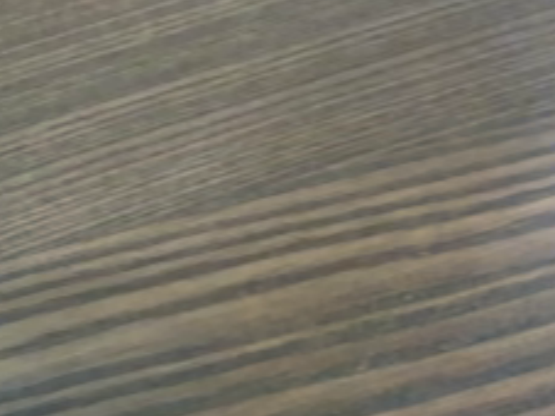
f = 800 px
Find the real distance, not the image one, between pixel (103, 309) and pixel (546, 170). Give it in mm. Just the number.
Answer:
109
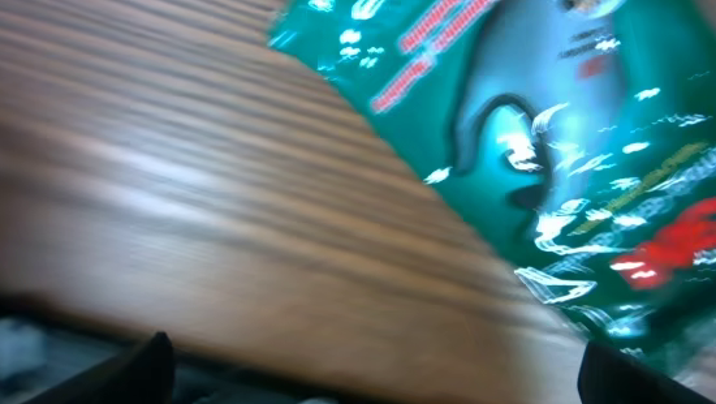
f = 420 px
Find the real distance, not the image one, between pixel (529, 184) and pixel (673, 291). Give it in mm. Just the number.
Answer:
100
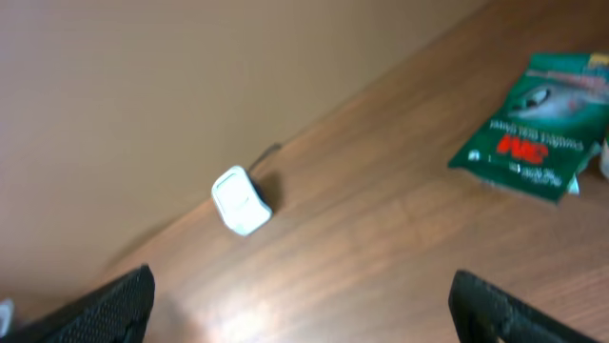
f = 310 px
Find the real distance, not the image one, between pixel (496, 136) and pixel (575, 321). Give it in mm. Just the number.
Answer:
266
